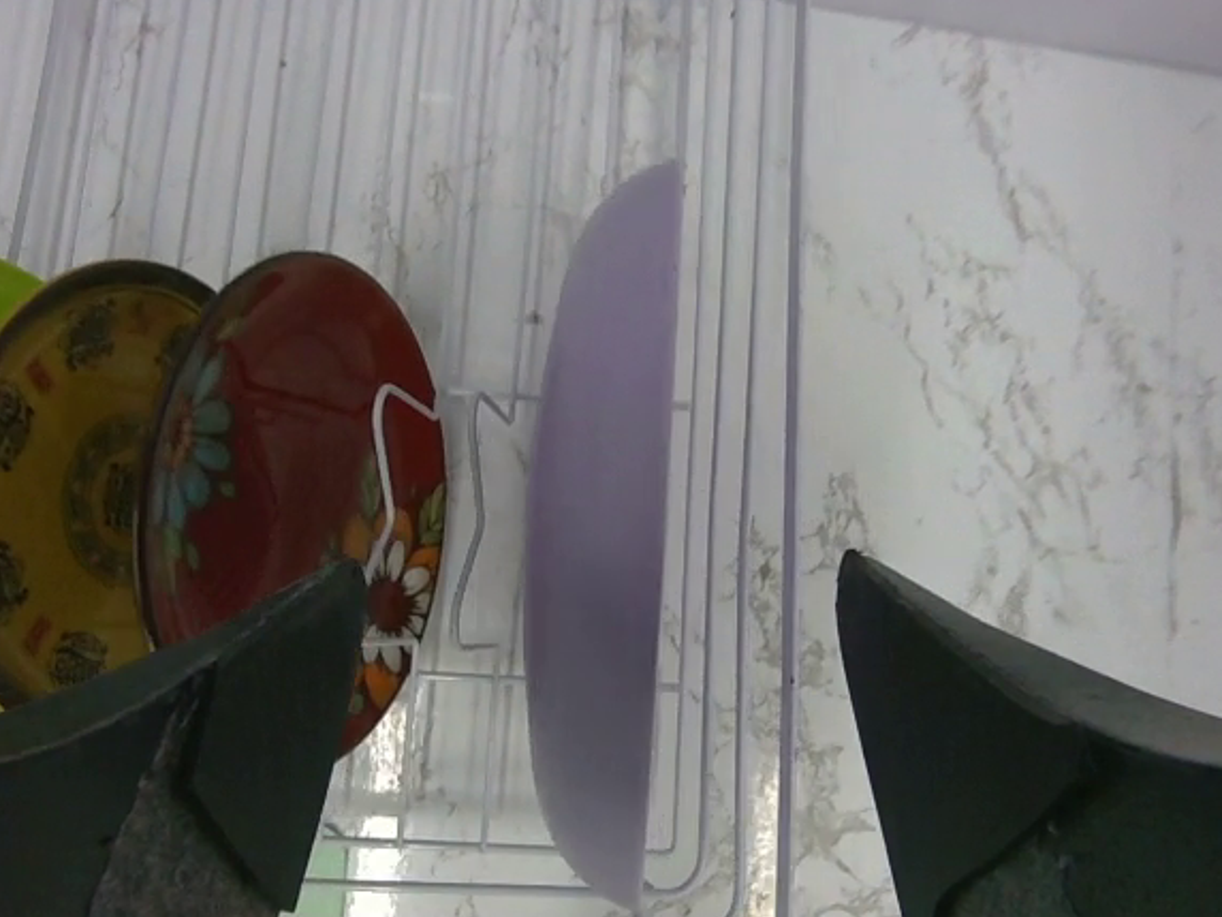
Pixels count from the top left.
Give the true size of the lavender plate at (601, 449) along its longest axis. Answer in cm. Approximately 15.0 cm.
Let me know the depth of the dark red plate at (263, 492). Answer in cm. I'd estimate 24.4 cm.
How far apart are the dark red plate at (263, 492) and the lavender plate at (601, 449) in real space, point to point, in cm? Around 13.5 cm.
